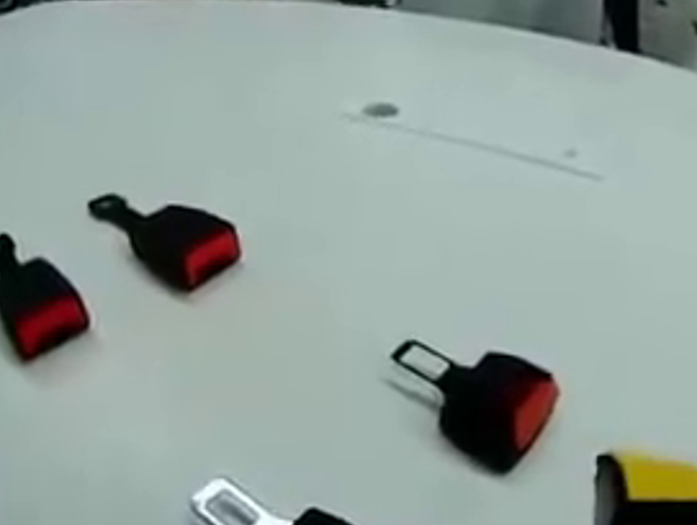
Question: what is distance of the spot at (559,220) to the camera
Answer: 16.4 in

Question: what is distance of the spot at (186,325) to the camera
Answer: 12.2 in

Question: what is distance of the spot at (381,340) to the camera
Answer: 12.1 in

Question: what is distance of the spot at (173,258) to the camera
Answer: 12.7 in

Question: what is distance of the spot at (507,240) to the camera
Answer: 15.4 in

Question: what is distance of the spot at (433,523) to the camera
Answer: 8.5 in

